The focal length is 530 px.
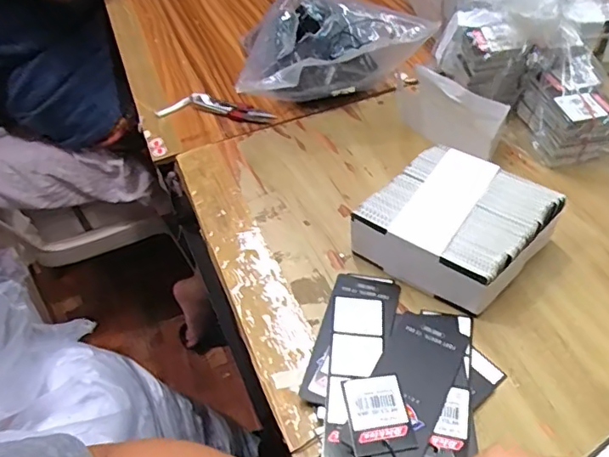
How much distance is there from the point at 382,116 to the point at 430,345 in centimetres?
26.5

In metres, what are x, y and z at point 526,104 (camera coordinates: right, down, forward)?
(0.214, -0.119, 0.501)

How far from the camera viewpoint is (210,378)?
52.76 inches

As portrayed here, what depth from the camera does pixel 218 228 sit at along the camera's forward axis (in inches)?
18.05

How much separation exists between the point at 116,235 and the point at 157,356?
365mm

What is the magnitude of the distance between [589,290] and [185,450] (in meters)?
0.303

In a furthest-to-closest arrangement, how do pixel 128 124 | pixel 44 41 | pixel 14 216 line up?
pixel 14 216, pixel 128 124, pixel 44 41

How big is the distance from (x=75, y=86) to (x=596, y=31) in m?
0.768

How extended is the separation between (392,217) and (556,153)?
7.78 inches

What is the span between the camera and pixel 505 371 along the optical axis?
352 mm

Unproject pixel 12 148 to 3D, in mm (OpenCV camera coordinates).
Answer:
(-559, -154, 1021)

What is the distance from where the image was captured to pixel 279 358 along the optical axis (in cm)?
36.9

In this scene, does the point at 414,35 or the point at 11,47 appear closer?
the point at 414,35

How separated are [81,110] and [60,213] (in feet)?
0.908

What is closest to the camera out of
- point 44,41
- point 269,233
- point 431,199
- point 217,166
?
point 431,199

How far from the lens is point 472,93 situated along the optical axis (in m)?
0.501

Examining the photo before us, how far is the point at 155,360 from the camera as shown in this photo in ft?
4.418

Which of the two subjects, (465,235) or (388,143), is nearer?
(465,235)

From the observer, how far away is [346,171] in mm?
494

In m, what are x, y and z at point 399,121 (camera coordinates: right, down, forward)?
(0.097, -0.109, 0.530)

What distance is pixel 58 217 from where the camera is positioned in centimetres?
111.2

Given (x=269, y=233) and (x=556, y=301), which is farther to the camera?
(x=269, y=233)

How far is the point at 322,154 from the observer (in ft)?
1.686
